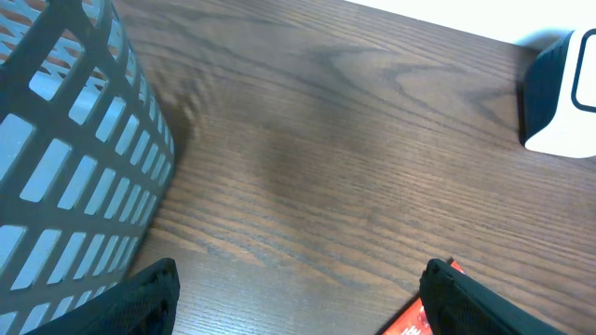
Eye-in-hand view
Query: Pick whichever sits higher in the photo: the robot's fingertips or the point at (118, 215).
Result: The point at (118, 215).
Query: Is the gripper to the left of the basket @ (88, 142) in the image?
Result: No.
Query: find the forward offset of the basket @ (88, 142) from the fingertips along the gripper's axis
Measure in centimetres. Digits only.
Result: 6.2
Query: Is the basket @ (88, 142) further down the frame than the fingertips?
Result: No.
